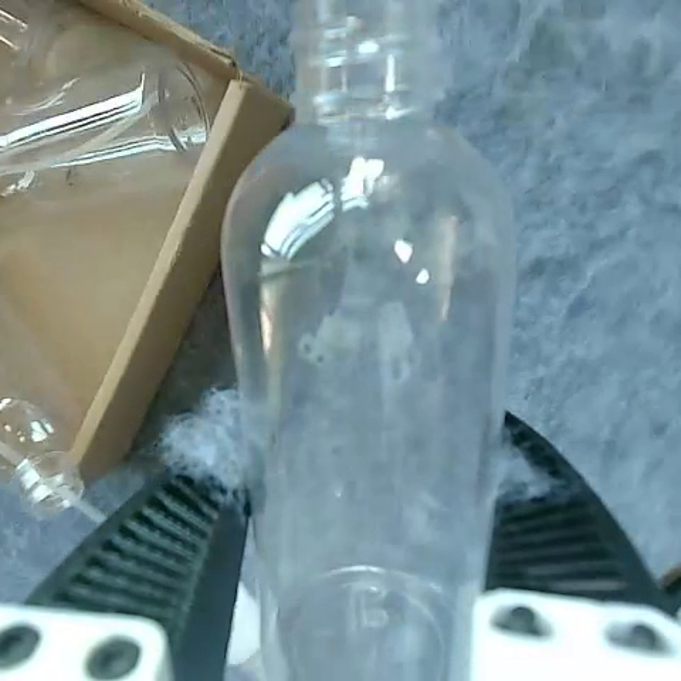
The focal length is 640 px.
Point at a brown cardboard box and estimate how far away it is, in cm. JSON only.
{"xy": [107, 291], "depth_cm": 23.9}
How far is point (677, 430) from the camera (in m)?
0.191
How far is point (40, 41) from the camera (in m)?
0.229
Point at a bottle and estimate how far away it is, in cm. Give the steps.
Location: (91, 141)
Opposite edges: (19, 92), (52, 213)
Size in pixels = √((52 - 19)² + (213 - 92)²) = 125 px
Actual size ≈ 4.4 cm
Depth = focal length · actual size / size in pixels = 640 · 4.4 / 125 = 22.5 cm
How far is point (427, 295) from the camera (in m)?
0.114
